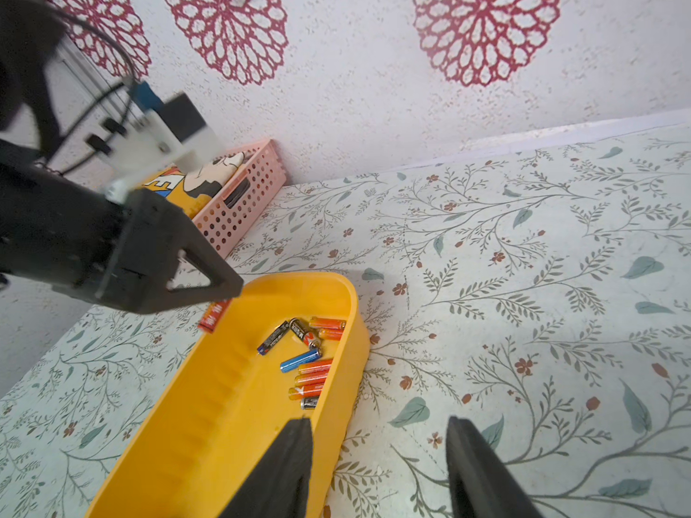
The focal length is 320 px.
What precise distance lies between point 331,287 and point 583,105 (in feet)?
1.295

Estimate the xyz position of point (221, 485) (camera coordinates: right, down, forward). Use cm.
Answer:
(-10.5, 18.3, 28.5)

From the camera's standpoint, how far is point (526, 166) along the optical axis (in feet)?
1.274

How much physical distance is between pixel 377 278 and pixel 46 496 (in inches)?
16.32

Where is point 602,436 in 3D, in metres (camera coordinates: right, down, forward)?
(0.167, 0.108, 0.188)

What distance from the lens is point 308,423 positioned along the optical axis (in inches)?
3.64

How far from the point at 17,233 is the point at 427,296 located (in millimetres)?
293

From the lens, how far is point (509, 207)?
356mm

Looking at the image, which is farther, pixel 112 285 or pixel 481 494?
pixel 112 285

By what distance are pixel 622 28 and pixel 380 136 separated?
1.082 feet

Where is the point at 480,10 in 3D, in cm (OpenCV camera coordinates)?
(16.5, -28.2, 36.7)

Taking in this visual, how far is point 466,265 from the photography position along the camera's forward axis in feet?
1.068

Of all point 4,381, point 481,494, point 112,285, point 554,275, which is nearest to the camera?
point 481,494

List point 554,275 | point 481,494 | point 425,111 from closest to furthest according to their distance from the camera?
point 481,494, point 554,275, point 425,111

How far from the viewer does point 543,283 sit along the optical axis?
0.274 metres

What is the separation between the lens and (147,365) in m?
0.452

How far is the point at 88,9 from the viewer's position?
1.982 feet

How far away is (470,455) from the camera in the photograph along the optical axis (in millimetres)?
74

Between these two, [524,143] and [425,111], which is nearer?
[524,143]

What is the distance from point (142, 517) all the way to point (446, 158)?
517 millimetres

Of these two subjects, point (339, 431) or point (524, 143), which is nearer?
point (339, 431)

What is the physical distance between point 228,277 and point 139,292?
0.068 meters

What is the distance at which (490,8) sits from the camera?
362 millimetres
